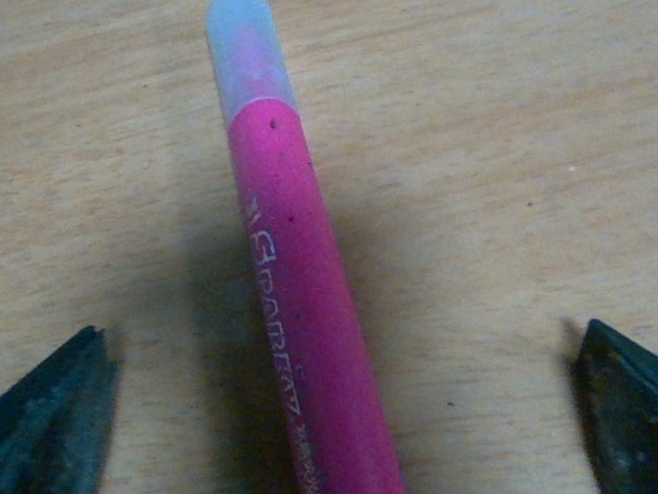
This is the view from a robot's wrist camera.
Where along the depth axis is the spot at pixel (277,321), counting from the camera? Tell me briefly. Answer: Maybe 10.3 cm.
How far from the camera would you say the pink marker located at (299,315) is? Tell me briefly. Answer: About 10.1 cm from the camera.
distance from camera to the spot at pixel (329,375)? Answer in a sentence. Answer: I'd estimate 9.6 cm.
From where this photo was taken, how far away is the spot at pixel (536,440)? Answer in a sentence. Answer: It's roughly 10.5 cm from the lens.
